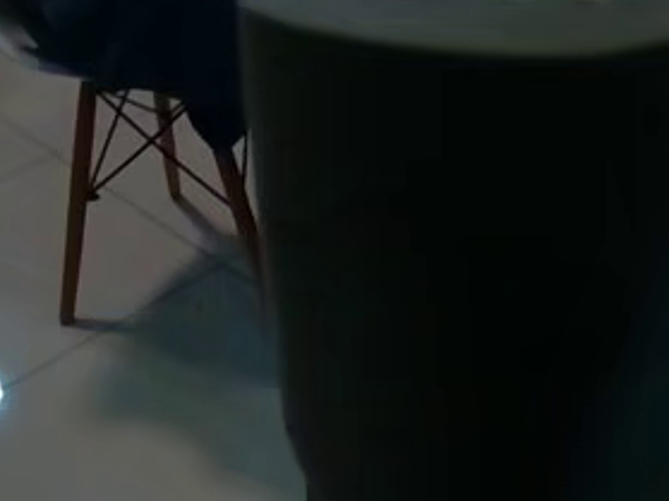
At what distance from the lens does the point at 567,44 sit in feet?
0.17

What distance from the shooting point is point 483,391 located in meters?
0.06

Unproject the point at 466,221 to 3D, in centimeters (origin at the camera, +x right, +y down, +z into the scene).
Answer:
(0.7, -0.2, 5.6)

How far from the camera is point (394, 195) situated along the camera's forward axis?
5.7 cm

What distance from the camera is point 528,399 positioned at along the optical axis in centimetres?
5.9

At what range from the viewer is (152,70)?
3.305 ft

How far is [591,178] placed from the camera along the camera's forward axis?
55mm

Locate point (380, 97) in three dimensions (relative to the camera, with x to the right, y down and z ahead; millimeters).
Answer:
(3, -8, 56)

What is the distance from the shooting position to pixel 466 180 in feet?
0.18

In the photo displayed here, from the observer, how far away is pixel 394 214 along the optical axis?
57 mm

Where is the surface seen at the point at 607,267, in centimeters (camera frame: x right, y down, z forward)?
(1.6, 0.1, 5.6)

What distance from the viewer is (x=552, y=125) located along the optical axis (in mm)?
54
